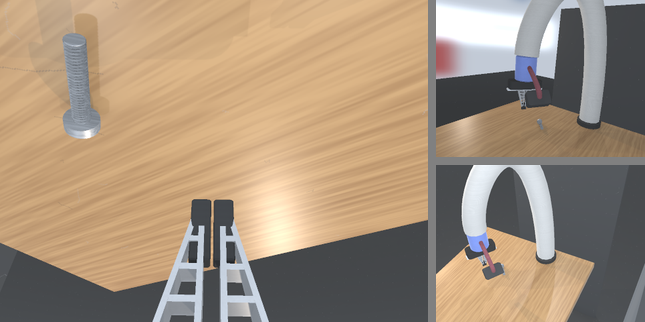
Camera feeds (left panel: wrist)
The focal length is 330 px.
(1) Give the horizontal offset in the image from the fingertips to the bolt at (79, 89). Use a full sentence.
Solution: With respect to the gripper tips, the lateral displacement of the bolt at (79, 89) is 0.06 m to the left.
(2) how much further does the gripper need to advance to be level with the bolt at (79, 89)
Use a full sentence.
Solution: Counting only the direction the gripper points, the bolt at (79, 89) is ahead of the jaw tips by 0.06 m.
